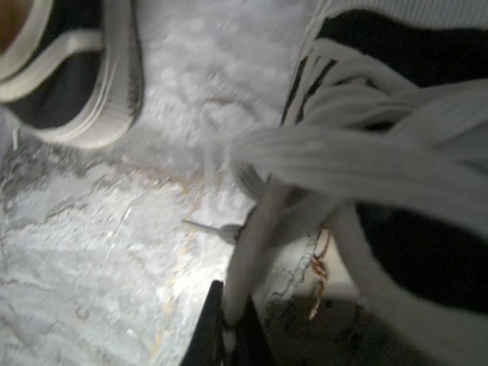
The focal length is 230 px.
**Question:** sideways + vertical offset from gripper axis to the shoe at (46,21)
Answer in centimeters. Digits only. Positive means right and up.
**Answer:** -8.5, 9.6

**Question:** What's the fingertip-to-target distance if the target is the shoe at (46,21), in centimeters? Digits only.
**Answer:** 14.1

